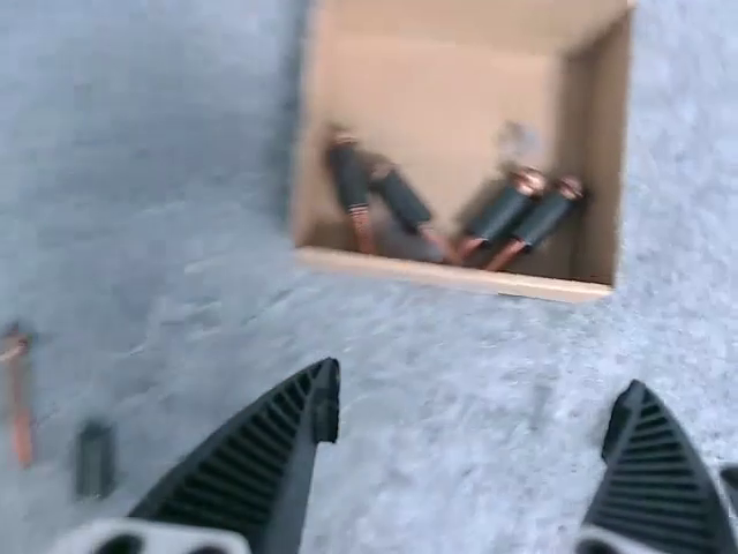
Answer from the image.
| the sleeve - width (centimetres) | 2.2 |
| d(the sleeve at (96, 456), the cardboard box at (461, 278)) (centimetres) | 22.4 |
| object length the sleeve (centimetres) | 4.3 |
